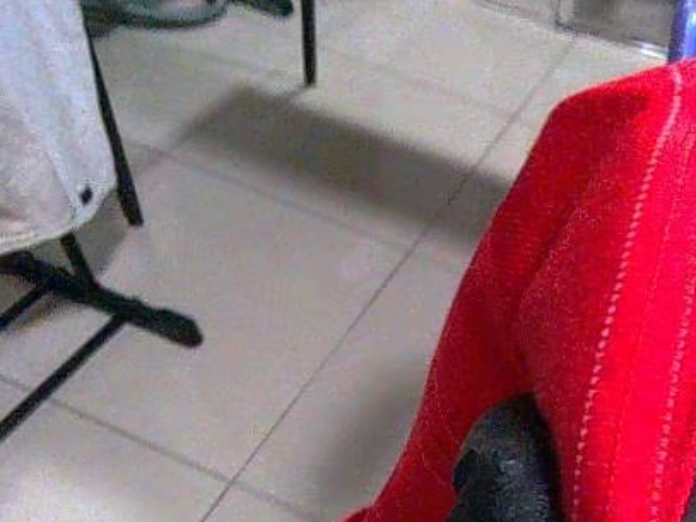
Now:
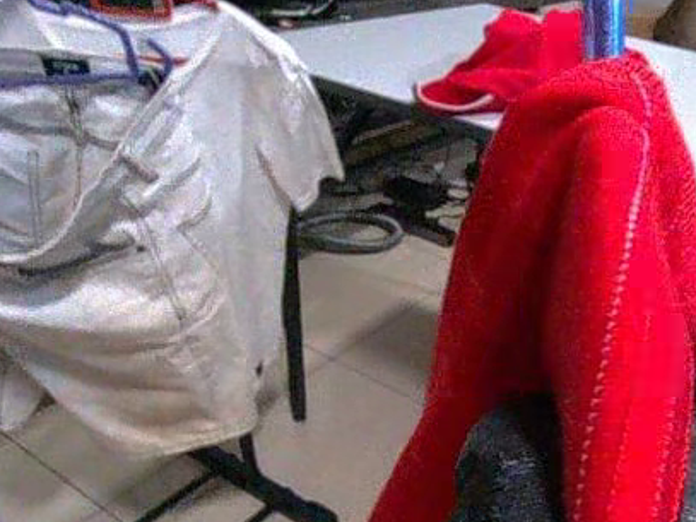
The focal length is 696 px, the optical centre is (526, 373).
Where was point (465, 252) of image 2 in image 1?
on the gripper
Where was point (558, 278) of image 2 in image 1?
on the gripper
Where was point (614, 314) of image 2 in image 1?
moved
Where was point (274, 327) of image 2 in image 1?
[74, 111]
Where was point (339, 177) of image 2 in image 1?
out of view
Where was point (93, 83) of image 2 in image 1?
out of view
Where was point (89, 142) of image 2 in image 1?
out of view
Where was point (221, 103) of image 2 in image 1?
out of view
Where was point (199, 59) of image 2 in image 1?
out of view
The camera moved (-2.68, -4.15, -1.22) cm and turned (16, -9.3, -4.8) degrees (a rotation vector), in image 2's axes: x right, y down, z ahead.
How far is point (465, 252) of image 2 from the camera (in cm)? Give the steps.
Match in image 1: it moves with the camera, so can't triangulate
Depth by eye ≈ 8.8 cm
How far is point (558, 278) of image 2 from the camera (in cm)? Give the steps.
Match in image 1: it moves with the camera, so can't triangulate
Depth by eye ≈ 7.3 cm
